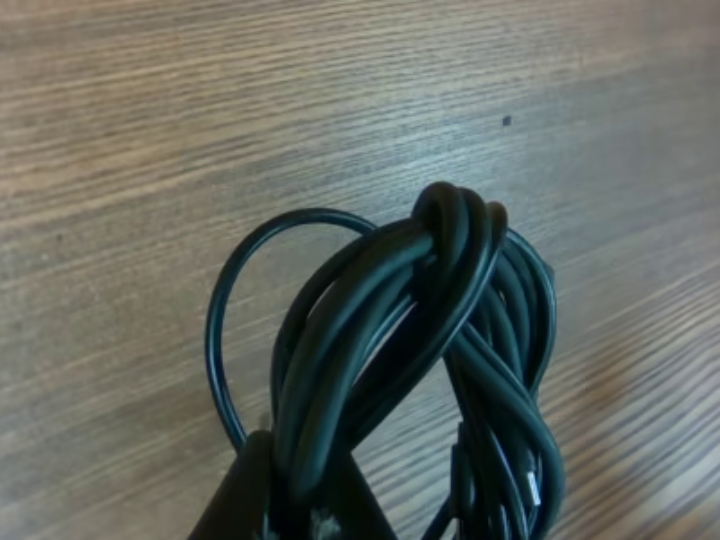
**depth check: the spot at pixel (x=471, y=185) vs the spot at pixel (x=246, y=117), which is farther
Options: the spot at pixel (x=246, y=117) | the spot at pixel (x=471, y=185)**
the spot at pixel (x=471, y=185)

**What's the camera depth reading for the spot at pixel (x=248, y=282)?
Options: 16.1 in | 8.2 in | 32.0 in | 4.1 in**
8.2 in

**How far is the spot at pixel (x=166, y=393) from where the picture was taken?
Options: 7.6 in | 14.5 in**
7.6 in

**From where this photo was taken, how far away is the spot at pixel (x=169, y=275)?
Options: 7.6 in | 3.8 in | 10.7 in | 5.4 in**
7.6 in

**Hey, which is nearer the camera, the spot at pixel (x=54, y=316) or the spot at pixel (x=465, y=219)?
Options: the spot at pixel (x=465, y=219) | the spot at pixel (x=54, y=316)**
the spot at pixel (x=465, y=219)

